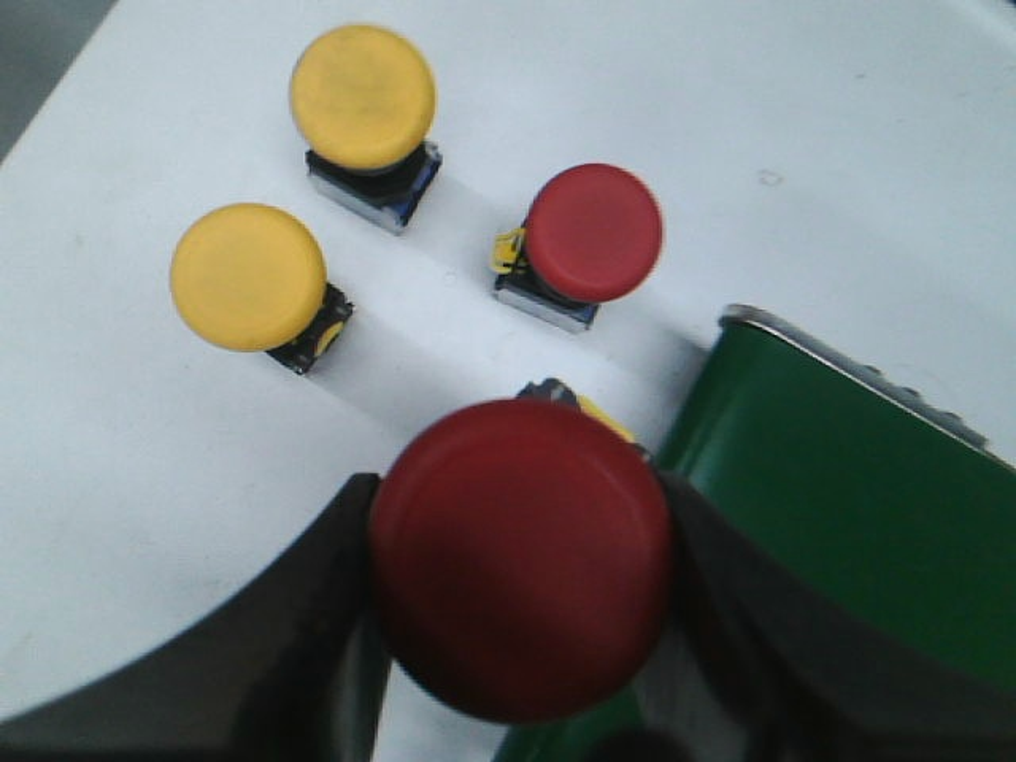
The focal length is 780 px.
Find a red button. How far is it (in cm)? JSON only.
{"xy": [521, 551], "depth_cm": 9.5}
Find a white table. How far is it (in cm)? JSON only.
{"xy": [127, 477], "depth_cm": 25.9}
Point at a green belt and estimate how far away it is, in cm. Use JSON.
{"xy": [842, 492], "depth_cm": 21.5}
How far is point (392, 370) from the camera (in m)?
0.27
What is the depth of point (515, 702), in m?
0.09
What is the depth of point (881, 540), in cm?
21.6
